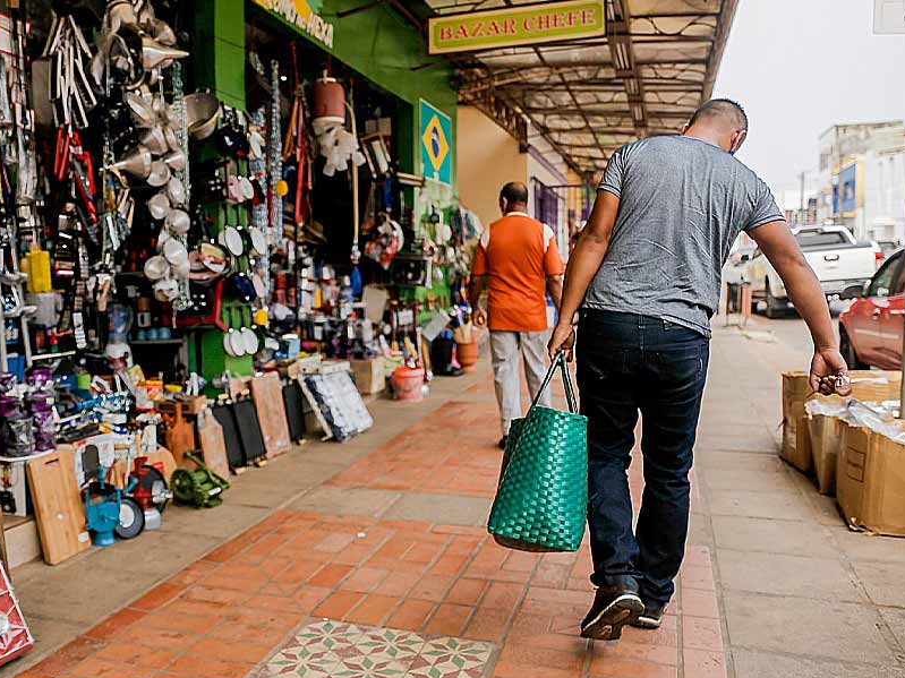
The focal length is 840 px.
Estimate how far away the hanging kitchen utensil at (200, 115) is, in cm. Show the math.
Edge pixels: (202, 91), (202, 139)
Real span ≈ 30.7 cm
Span in pixels = 139 − 91 = 48 px
Distance from the camera = focal length × real span ÷ span in pixels = 840 × 30.7 ÷ 48 = 537.2 cm
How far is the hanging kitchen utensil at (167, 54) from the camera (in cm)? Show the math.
Edge pixels: (141, 39), (187, 56)
Real span ≈ 27.9 cm
Span in pixels = √((187 − 141)² + (56 − 39)²) = 49 px
Distance from the camera = focal length × real span ÷ span in pixels = 840 × 27.9 ÷ 49 = 478.3 cm
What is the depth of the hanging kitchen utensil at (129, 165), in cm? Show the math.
Edge pixels: (110, 166), (151, 166)
Real span ≈ 23.4 cm
Span in pixels = 151 − 110 = 41 px
Distance from the camera = focal length × real span ÷ span in pixels = 840 × 23.4 ÷ 41 = 479.4 cm
